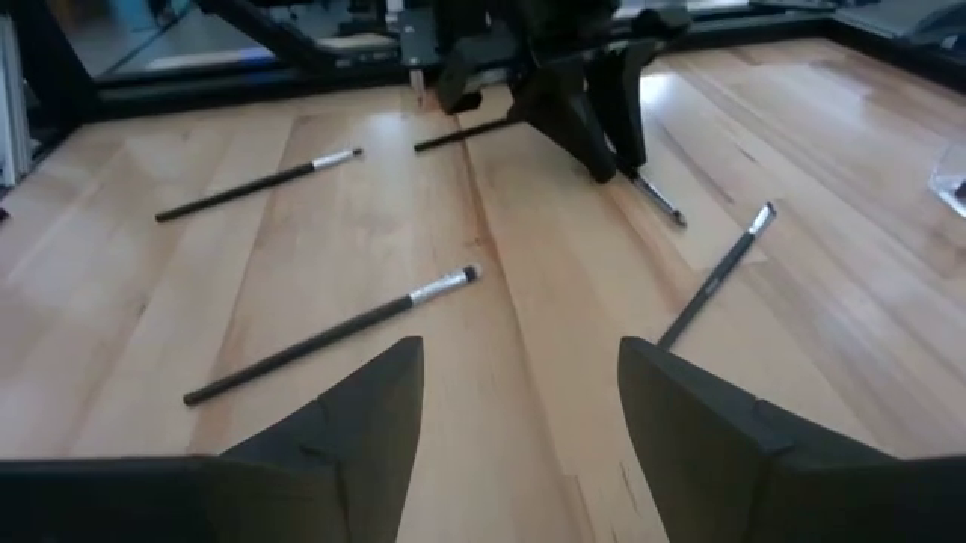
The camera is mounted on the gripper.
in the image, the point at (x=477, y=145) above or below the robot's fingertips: above
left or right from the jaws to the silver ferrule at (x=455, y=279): left
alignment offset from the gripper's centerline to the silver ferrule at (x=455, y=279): left by 0.9 inches, down by 1.3 inches
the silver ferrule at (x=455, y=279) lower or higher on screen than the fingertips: higher
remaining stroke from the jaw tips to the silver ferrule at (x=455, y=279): 5.3 inches
